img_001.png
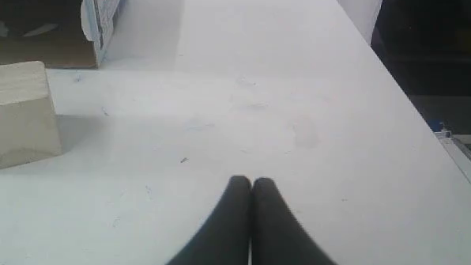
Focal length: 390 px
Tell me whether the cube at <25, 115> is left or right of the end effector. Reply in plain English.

I'd say left.

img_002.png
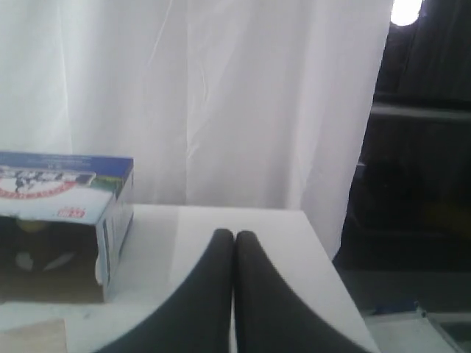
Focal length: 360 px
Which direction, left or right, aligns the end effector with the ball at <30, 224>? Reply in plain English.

Left!

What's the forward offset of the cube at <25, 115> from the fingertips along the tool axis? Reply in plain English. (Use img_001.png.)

Roughly 18.5 cm.

